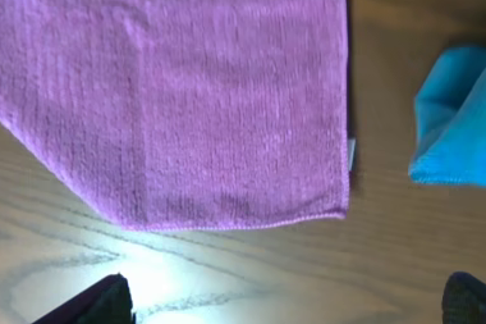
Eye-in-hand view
Operator: Gripper-to-cloth near [141, 40] alignment offset, please.
Robot: 9.4 centimeters left, 2.5 centimeters up
Operator: what's the forward distance to the cloth near [141, 40] from the fingertips along the tool axis
Robot: 20.8 centimeters
